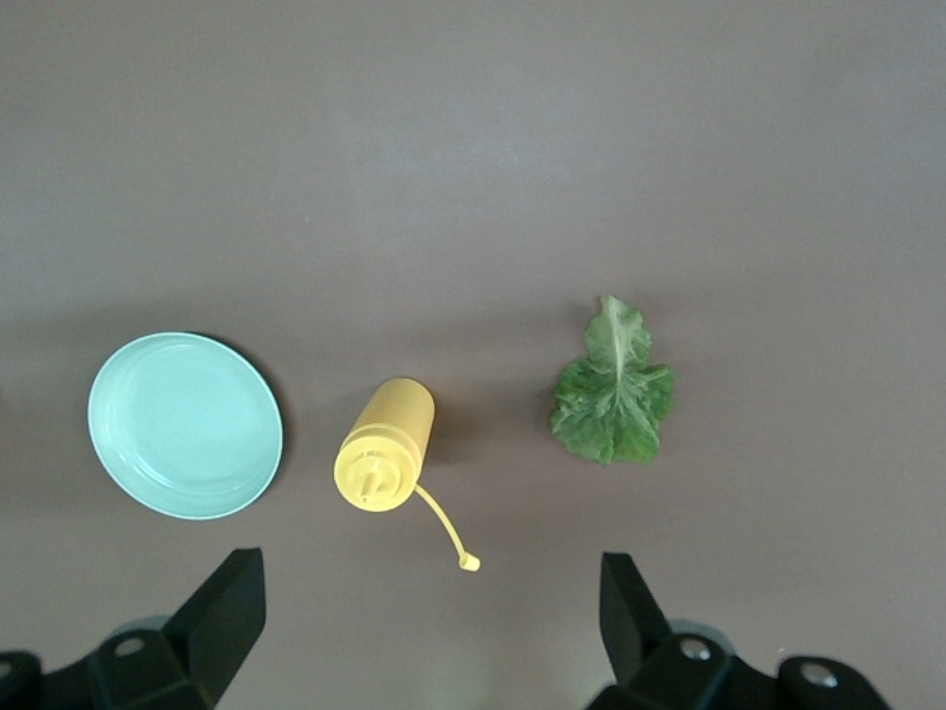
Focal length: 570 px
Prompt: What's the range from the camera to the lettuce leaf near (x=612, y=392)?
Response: 0.554 metres

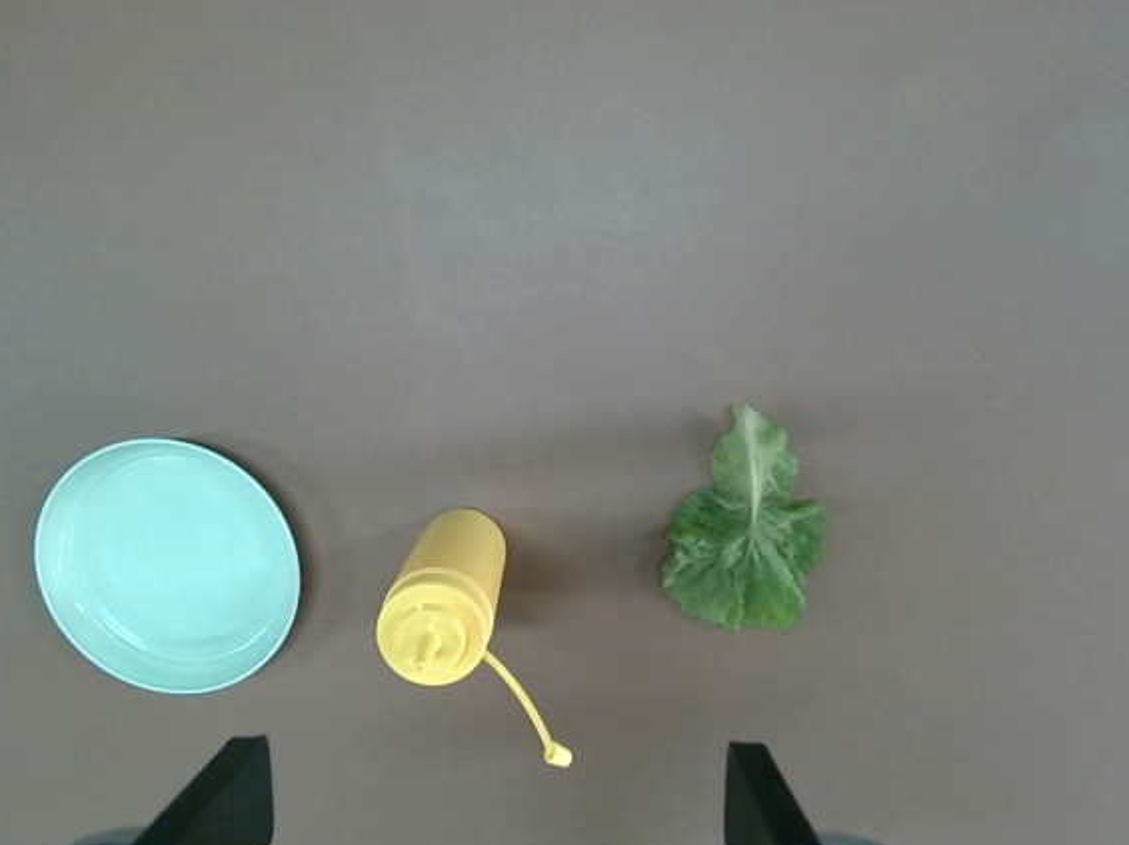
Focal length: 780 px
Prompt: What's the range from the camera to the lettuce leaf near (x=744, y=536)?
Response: 0.562 metres

